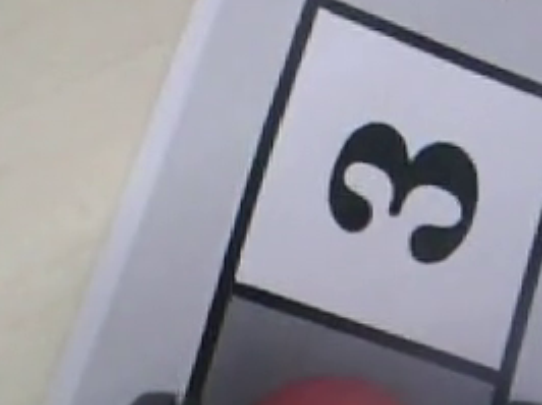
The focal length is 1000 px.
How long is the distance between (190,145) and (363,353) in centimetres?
4.1

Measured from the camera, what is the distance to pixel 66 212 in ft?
0.500

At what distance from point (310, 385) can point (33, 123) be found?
0.187 feet

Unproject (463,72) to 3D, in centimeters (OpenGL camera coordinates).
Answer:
(3.0, 2.0, -15.6)

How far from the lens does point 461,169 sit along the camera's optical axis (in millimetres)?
154

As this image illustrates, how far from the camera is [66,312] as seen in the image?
150 mm

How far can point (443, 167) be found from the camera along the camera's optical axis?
15.4 centimetres

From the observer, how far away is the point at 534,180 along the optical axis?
0.154 m

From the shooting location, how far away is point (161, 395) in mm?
116

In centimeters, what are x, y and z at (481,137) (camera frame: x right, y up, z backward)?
(3.3, 1.0, -15.4)

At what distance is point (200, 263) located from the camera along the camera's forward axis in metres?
0.151

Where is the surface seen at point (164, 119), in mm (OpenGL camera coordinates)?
(-16, 13, -154)

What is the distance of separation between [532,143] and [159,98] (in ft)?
0.190

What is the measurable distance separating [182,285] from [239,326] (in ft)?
0.034

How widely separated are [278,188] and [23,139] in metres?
0.038

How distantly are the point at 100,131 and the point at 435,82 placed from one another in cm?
5.1

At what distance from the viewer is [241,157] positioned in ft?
0.503

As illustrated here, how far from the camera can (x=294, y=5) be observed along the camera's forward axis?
6.15 inches
